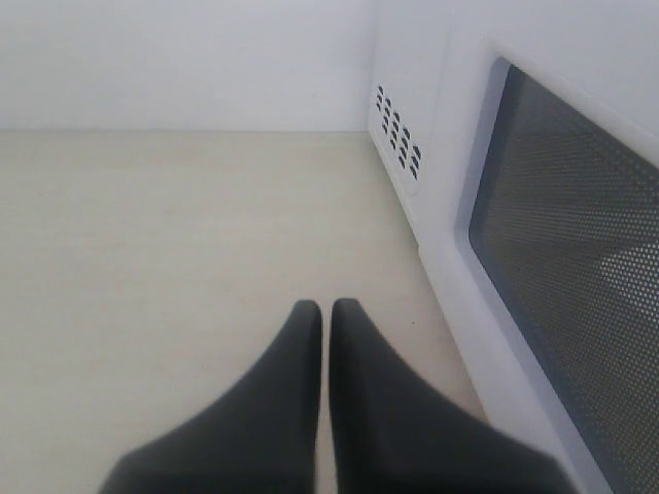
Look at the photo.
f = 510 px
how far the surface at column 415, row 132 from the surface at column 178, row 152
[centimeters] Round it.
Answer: It's about 28 cm.
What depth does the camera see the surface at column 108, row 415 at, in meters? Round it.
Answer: The depth is 0.29 m.
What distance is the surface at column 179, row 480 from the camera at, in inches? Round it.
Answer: About 2 in.
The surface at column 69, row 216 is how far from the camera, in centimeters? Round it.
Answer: Estimated at 45 cm.
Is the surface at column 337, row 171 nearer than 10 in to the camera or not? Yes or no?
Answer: No
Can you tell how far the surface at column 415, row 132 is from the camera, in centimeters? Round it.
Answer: The surface at column 415, row 132 sits about 42 cm away.
